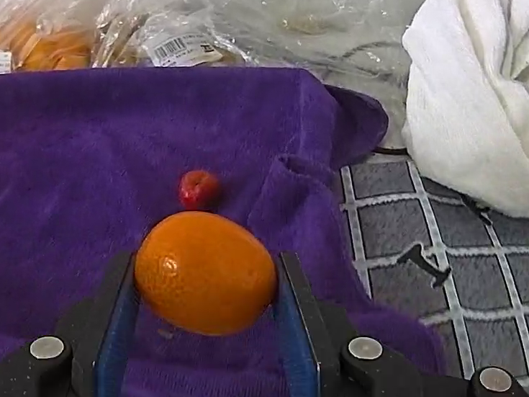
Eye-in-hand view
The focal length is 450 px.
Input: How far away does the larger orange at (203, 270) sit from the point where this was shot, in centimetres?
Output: 10.3cm.
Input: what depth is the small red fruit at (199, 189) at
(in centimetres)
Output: 23.7cm.
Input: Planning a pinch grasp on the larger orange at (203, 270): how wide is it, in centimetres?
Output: 3.5cm.
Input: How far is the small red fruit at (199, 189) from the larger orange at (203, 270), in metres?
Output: 0.134m.
